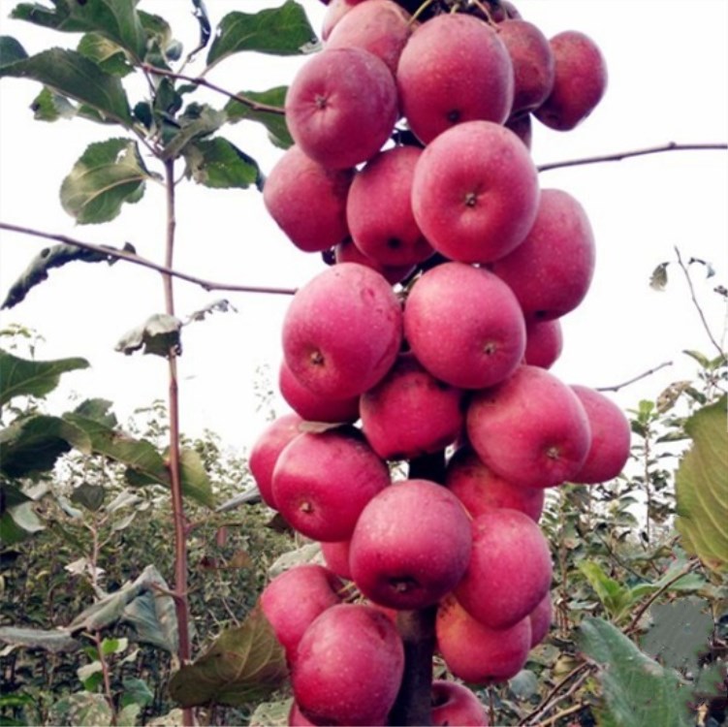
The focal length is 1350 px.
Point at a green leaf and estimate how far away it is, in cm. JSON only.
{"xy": [234, 668], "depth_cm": 85.8}
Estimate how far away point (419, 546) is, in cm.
80.5
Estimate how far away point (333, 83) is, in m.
0.882
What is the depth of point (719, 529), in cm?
73.9
